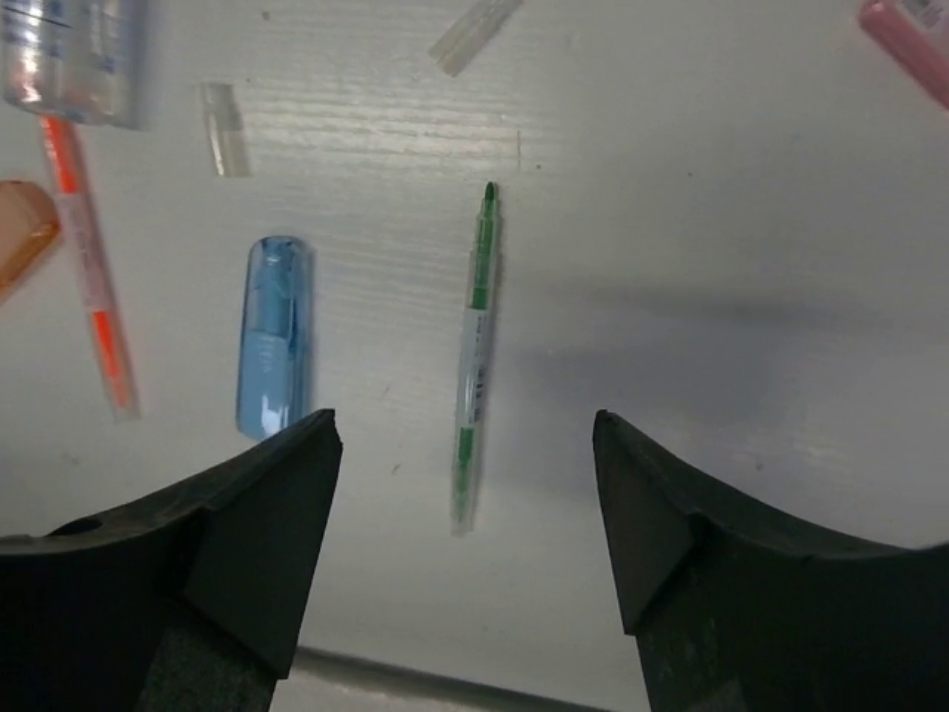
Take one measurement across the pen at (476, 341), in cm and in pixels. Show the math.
Physical size ≈ 14.6 cm
Edges: (459, 535), (490, 184)
Size in the image = sqrt((490 - 459)^2 + (535 - 184)^2) = 352 px
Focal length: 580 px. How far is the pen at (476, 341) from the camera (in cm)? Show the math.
Distance from the camera = focal length * physical size / size in the image = 580 * 14.6 / 352 = 24.1 cm
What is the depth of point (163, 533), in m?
0.074
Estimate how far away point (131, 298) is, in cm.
24.5
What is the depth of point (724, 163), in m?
0.193
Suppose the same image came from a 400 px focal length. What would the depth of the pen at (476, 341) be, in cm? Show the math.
Distance from the camera = focal length * physical size / size in the image = 400 * 14.6 / 352 = 16.6 cm
